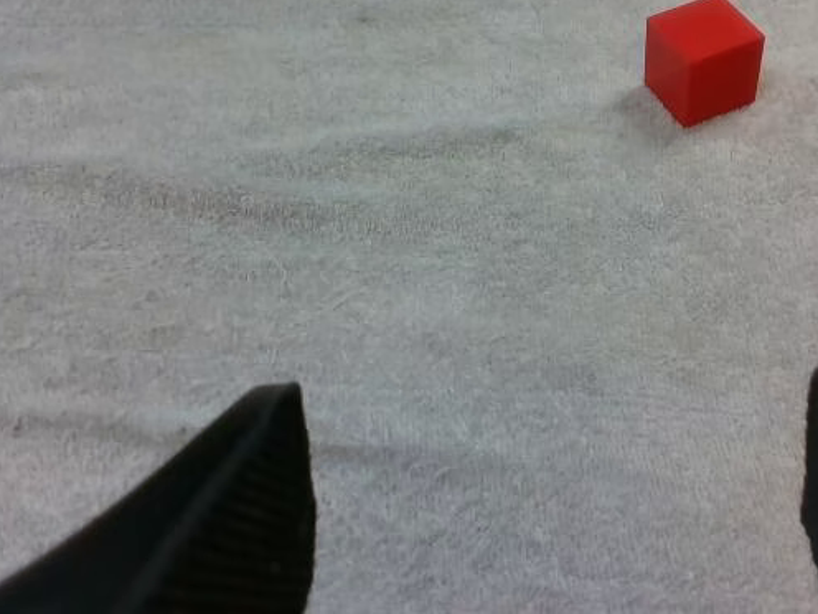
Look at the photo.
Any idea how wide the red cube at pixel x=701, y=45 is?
6.1 cm
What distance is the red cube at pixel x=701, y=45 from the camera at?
45.1 cm
